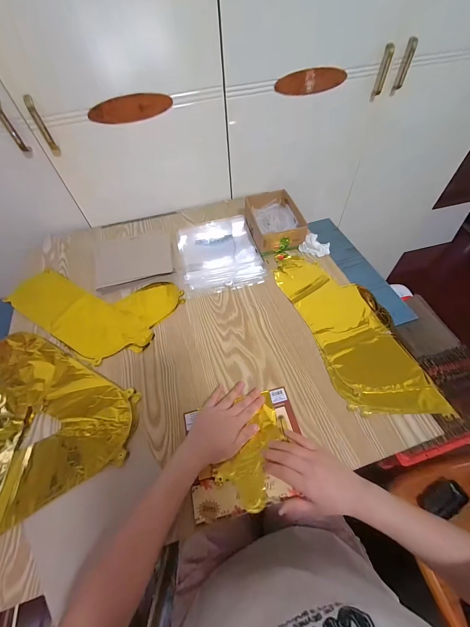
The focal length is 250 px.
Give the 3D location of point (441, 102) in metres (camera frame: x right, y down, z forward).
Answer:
(0.767, -0.782, 0.939)

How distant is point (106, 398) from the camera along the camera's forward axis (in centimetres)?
47.7

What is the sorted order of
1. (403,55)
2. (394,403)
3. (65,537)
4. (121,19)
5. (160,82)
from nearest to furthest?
(65,537), (394,403), (121,19), (160,82), (403,55)

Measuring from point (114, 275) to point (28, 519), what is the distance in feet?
1.580

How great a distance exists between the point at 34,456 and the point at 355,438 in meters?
0.547

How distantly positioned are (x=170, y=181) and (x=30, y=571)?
885 millimetres

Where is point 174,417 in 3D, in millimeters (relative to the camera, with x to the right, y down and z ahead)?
(-111, 189, 461)

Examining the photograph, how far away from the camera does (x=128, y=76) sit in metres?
0.585

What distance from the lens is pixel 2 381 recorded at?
50.7cm

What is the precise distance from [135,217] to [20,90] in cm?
35.6

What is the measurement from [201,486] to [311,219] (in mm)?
1157

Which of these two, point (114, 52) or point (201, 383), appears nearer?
point (201, 383)

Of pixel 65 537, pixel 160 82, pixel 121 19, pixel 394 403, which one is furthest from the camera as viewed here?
pixel 160 82

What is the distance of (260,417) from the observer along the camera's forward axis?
0.448 meters

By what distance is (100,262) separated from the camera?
2.073 ft

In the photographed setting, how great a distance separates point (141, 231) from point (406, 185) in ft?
4.123

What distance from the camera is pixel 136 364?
522 millimetres

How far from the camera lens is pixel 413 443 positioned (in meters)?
0.420

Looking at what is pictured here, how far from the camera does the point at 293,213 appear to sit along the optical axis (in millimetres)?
706

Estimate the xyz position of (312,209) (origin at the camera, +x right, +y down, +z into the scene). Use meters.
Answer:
(0.358, -0.480, 1.169)

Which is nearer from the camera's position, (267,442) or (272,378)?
(267,442)

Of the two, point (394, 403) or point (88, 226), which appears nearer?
point (394, 403)

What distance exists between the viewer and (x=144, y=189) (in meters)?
0.779
